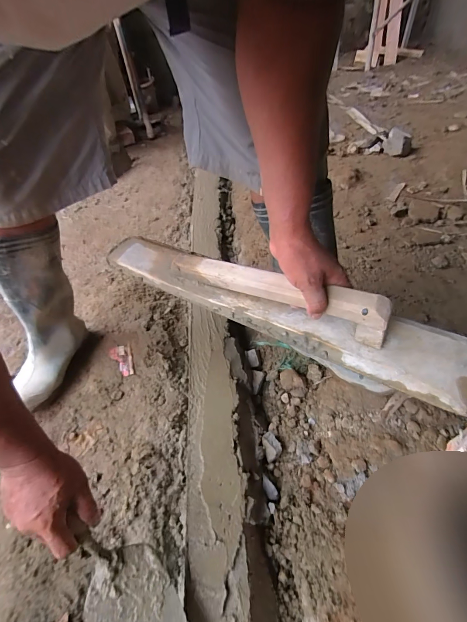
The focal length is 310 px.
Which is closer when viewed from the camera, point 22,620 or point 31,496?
point 31,496

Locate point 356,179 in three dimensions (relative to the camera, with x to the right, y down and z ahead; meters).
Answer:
(0.464, -0.487, 1.180)

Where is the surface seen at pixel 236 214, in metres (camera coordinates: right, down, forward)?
(0.013, -0.354, 1.179)

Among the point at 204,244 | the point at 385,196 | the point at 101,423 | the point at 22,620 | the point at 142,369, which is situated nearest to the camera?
the point at 22,620

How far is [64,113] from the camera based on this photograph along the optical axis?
0.488 m

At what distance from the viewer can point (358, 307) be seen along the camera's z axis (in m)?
0.368

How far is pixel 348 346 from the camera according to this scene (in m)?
0.408

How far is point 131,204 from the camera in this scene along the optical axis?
141.5cm

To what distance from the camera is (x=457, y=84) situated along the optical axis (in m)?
1.856

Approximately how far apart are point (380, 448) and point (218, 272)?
1.304 feet

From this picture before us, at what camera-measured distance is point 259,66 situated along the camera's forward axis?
328 millimetres

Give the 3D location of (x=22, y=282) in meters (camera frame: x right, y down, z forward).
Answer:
(-0.391, -0.049, 0.593)

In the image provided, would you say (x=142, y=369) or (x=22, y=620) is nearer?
(x=22, y=620)

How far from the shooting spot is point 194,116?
19.70 inches

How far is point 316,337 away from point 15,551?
22.35 inches

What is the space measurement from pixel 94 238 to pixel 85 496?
1044 mm

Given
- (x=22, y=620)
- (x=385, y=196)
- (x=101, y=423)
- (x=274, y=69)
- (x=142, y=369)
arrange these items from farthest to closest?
1. (x=385, y=196)
2. (x=142, y=369)
3. (x=101, y=423)
4. (x=22, y=620)
5. (x=274, y=69)

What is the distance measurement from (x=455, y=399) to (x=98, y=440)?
2.038 feet

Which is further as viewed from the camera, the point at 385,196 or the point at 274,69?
the point at 385,196

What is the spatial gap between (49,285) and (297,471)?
1.924ft

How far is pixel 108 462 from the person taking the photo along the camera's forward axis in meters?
0.581

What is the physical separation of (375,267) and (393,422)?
0.453 m

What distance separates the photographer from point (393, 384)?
375 millimetres
